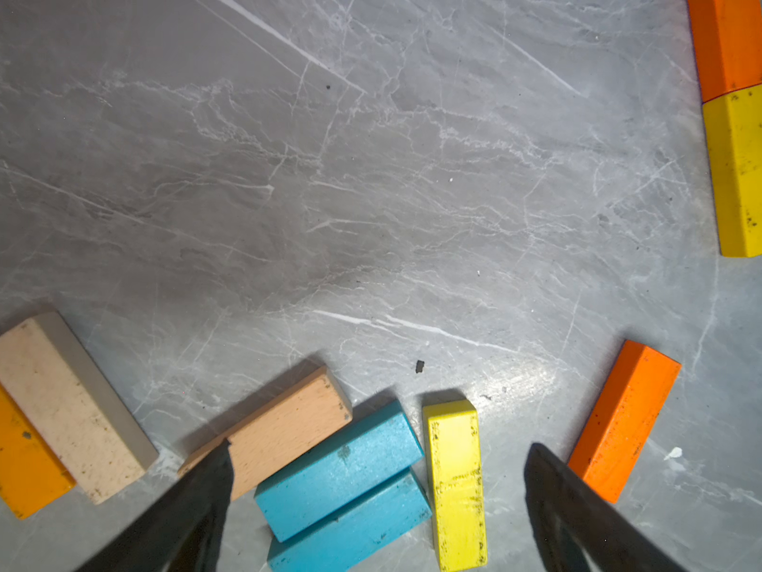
the pale block at <68, 407> left-right relation to gripper:
left
tool tip to the pale block at <68, 407> along axis (centimeters):
5.0
